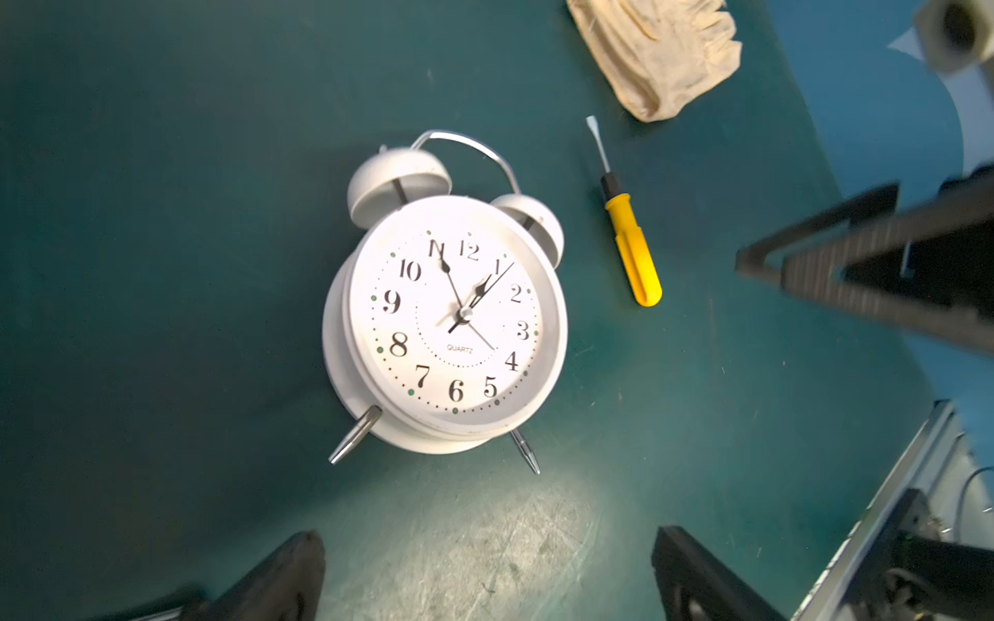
(1) To drag the alarm @ <451, 323> away from the beige glove @ <662, 53>, should I pull it leftward in the picture?
Solution: Yes.
(2) Looking from the camera, where would a wedge on the alarm @ <451, 323> stop it from drifting sideways into the beige glove @ <662, 53>, right or left?
Solution: Right.
(3) For the alarm @ <451, 323> and the beige glove @ <662, 53> to be equally far from the camera by moving only the alarm @ <451, 323>, should the alarm @ <451, 323> go away from the camera or toward the camera?
Solution: Away from the camera.
(4) To focus on the beige glove @ <662, 53> instead of the alarm @ <451, 323>, should a photographer set the lens nearer or farther?
Solution: Farther.
